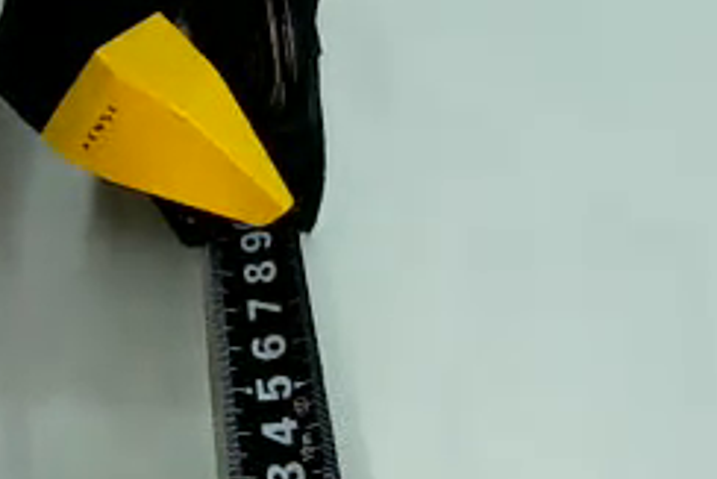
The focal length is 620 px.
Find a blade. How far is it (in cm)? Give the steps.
Pixel: (265, 404)
Opposite edges: (229, 432), (331, 422)
Apparent size = √((331 − 229)² + (432 − 422)²) = 102 px
Actual size ≈ 2.1 cm
Depth = focal length × actual size / apparent size = 620 × 2.1 / 102 = 12.8 cm
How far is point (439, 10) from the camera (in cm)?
20.6
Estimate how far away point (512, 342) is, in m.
0.151
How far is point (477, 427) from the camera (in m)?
0.142
